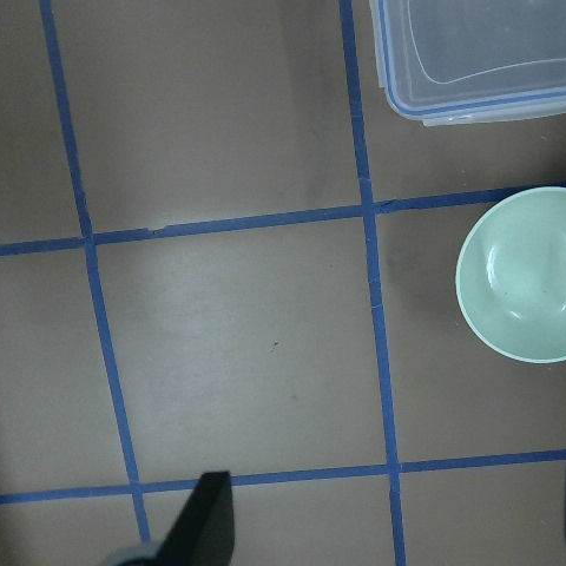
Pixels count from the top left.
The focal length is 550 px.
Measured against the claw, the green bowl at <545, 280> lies right.
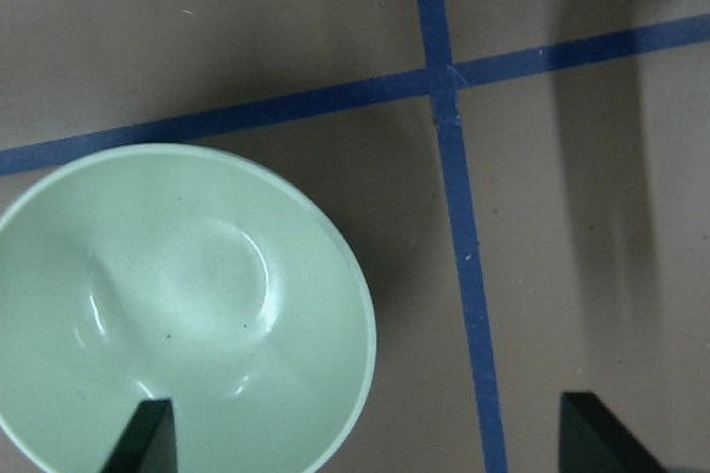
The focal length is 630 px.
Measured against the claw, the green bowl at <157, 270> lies left.
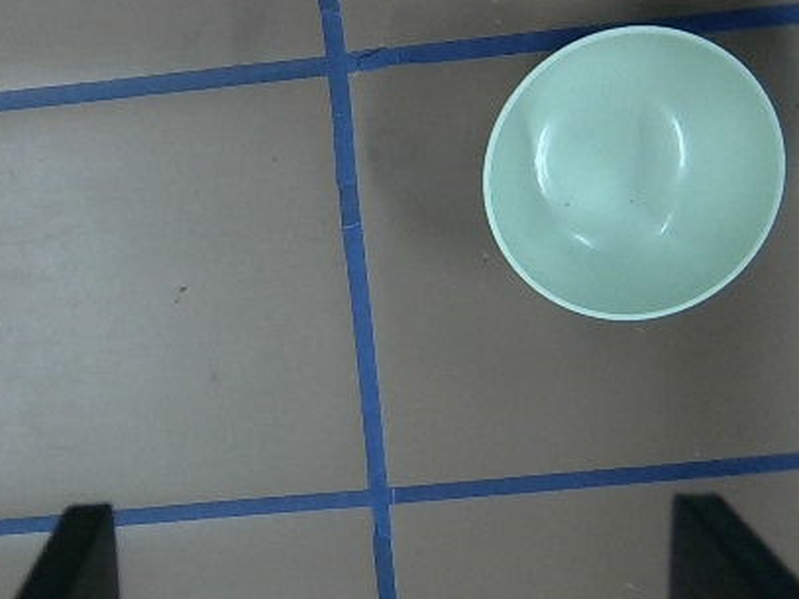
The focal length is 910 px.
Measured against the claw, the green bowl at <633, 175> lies right.
